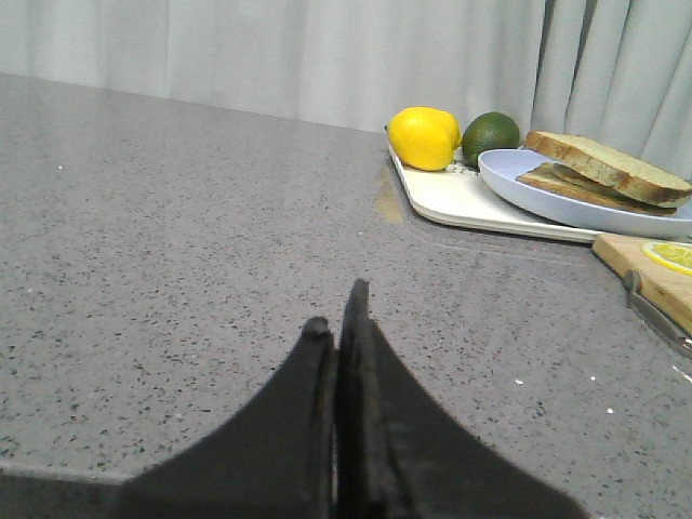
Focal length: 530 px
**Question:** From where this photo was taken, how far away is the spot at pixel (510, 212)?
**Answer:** 51.2 cm

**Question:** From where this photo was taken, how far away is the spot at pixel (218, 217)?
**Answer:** 40.0 cm

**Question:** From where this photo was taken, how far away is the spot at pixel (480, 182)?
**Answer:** 60.0 cm

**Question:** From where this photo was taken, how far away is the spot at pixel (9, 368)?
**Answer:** 22.3 cm

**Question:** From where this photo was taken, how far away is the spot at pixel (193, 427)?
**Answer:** 20.9 cm

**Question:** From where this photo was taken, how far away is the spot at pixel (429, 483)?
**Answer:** 6.1 cm

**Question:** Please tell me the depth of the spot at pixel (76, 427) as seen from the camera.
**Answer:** 20.0 cm

